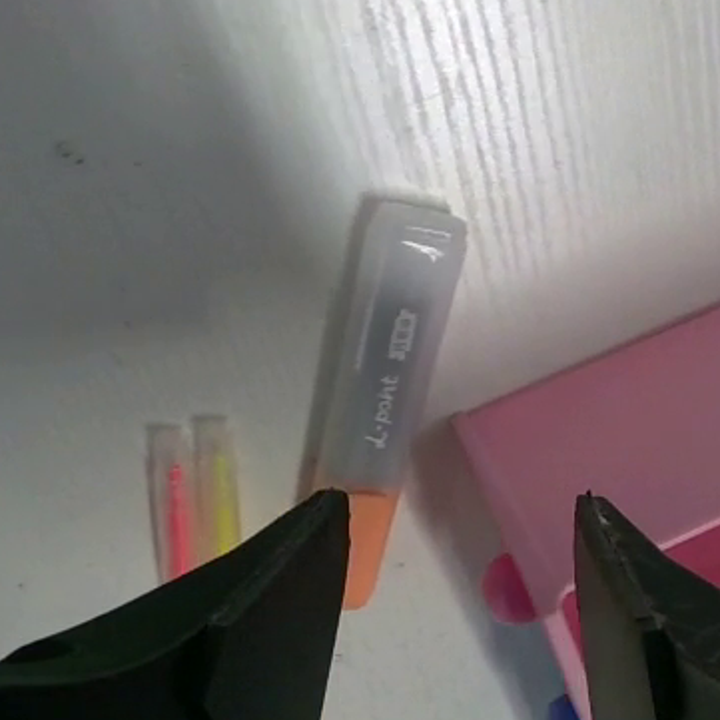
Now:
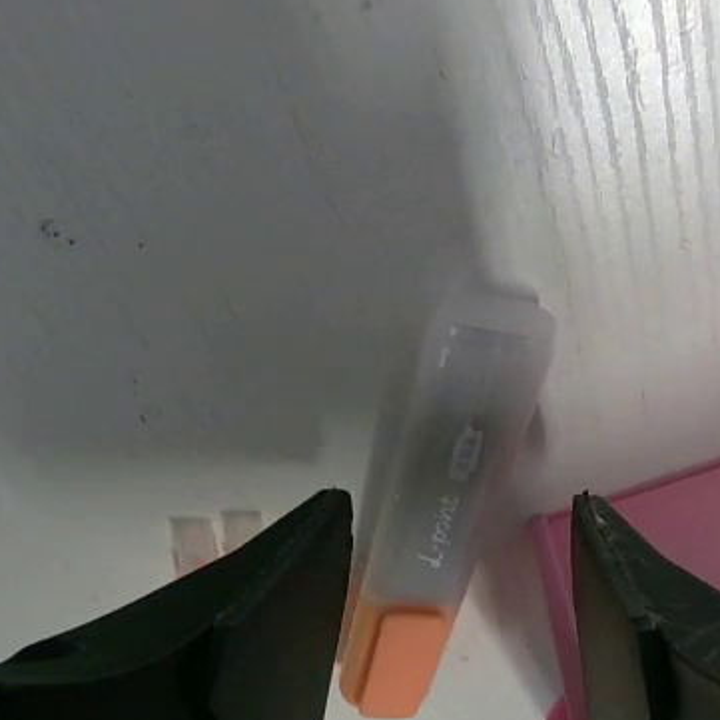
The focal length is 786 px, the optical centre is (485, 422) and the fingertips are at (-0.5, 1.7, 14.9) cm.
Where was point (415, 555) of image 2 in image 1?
[362, 437]
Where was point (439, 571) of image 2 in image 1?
[383, 452]
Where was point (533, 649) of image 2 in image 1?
[459, 549]
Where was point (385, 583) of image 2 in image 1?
[337, 467]
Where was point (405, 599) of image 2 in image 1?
[354, 484]
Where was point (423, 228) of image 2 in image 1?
[360, 149]
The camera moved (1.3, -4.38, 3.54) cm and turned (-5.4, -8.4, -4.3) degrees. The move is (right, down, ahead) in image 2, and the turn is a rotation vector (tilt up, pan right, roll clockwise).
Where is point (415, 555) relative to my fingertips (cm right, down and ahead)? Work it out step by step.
In image 1: (362, 437)
Lens distortion: small
With the camera's turn undone = (362, 437) rotated by (5.4, 8.4, 4.3) degrees = (480, 358)
Shift in y = 358 - 555 = -197 px
Pixels from centre = 358 - 422 = -64 px
Depth = (focal length × move down - pixels from centre × move ahead) / shift = (786 × (-4.38) - (-64) × 3.54) / (-197) = (-3442.68 - (-226.56)) / (-197) = -3216.12 / (-197) = 16.3 cm
Right of the camera = (x - centre x) × depth / focal length = (415 - 485) × 16.3 / 786 = -1.5 cm
Down from the camera = (y - centre y) × depth / focal length = (555 - 422) × 16.3 / 786 = 2.8 cm
From the fingertips = (right, down, depth) - fingertips = (-1.5, 2.8, 16.3) - (-0.5, 1.7, 14.9) = (-1.0, 1.1, 1.4) cm
Between the fingers? maybe
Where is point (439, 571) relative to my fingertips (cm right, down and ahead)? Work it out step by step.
In image 1: (383, 452)
Lens distortion: small
With the camera's turn undone = (383, 452) rotated by (5.4, 8.4, 4.3) degrees = (500, 374)
Shift in y = 374 - 571 = -197 px
Pixels from centre = 374 - 422 = -48 px
Depth = (focal length × move down - pixels from centre × move ahead) / shift = (786 × (-4.38) - (-48) × 3.54) / (-197) = (-3442.68 - (-169.92)) / (-197) = -3272.76 / (-197) = 16.6 cm
Right of the camera = (x - centre x) × depth / focal length = (439 - 485) × 16.6 / 786 = -1.0 cm
Down from the camera = (y - centre y) × depth / focal length = (571 - 422) × 16.6 / 786 = 3.1 cm
From the fingertips = (right, down, depth) - fingertips = (-1.0, 3.1, 16.6) - (-0.5, 1.7, 14.9) = (-0.5, 1.4, 1.7) cm
Between the fingers? no
